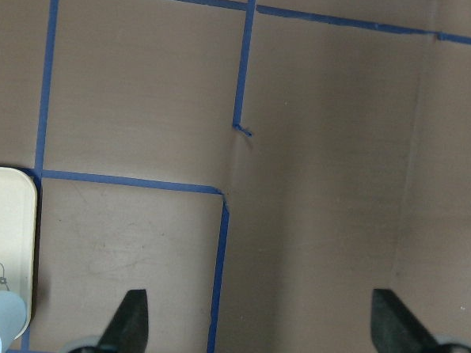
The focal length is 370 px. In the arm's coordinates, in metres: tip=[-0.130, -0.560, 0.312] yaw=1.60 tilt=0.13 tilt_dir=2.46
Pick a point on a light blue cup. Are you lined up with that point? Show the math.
Light blue cup: at (3, 311)
Where the gripper would land: (225, 205)
Error right in the image ≈ -0.258 m
Error up in the image ≈ -0.110 m
Image right, in the arm's axes = (cos(yaw), sin(yaw)) = (cos(1.60), sin(1.60)) = (-0.029, 1.000)
Image up, in the arm's axes = (-sin(yaw), cos(yaw)) = (-1.000, -0.029)
Move = error right × image right + error up × image up = -0.258 × (-0.029, 1.000) + (-0.110) × (-1.000, -0.029) = (0.117, -0.255) m
New position = tip + move = (-0.130, -0.560) + (0.117, -0.255) = (-0.013, -0.815) m
Length of the move = √(0.117² + (-0.255)²) = 0.281 m
Lined up (within 0.02 m)? 0.281 ≥ 0.02, so no
